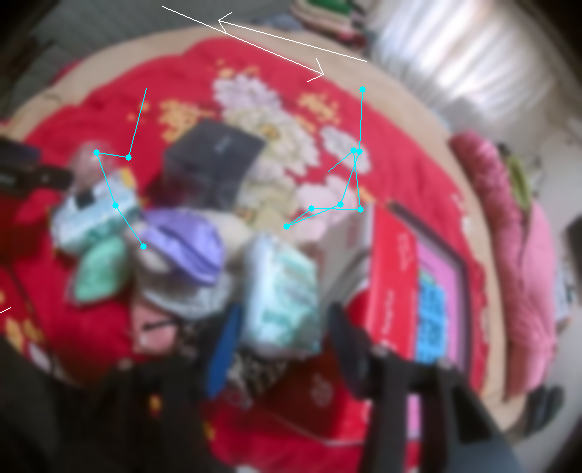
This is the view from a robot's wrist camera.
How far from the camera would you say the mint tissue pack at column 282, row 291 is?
Roughly 126 millimeters
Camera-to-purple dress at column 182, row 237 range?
Roughly 106 millimeters
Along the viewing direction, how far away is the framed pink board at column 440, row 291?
Roughly 300 millimeters
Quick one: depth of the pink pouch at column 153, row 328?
Roughly 126 millimeters
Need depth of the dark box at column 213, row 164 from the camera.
Roughly 163 millimeters
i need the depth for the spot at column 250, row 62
Roughly 377 millimeters
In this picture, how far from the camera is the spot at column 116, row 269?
Roughly 124 millimeters
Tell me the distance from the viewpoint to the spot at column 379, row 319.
Roughly 128 millimeters
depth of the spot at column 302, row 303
Roughly 133 millimeters
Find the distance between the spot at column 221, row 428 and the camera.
Roughly 132 millimeters
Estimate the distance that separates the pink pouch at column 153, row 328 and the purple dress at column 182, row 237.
Roughly 73 millimeters
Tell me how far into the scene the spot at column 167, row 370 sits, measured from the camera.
Roughly 61 millimeters
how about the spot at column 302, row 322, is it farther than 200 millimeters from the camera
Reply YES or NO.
NO
